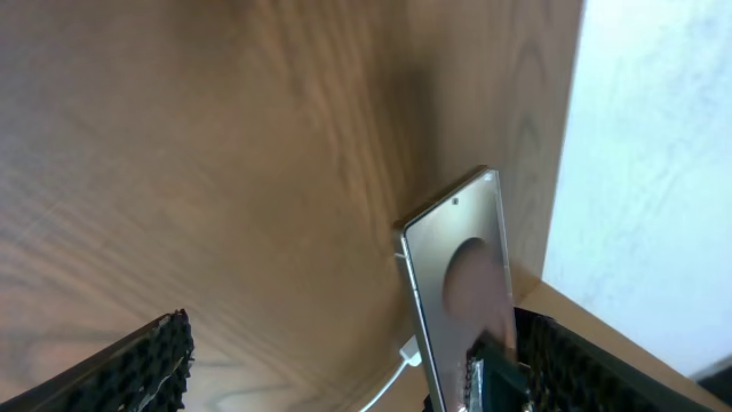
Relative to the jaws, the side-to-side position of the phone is 4 cm right.
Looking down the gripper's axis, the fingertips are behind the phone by 8 cm.
